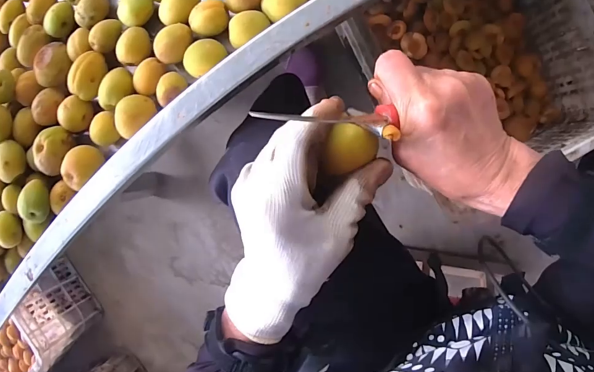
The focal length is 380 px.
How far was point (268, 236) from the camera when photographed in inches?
8.62

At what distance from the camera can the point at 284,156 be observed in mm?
217

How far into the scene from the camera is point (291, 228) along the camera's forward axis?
0.21 metres

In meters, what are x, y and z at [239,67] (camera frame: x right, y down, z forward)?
(-0.049, -0.092, 0.292)

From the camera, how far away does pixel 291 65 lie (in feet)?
2.33

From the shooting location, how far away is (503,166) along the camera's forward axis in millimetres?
223

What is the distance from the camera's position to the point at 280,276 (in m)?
0.23

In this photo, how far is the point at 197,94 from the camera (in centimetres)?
30.0

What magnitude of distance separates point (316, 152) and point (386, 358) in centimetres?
29.2

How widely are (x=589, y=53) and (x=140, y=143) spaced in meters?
0.62

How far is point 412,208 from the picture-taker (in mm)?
720

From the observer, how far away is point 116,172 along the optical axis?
316mm

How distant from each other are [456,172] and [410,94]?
5.8 cm

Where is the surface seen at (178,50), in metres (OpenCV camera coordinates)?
(-0.113, -0.120, 0.322)

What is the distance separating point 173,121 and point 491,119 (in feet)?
0.80

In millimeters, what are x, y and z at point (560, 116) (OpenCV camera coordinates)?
(501, -139, 598)
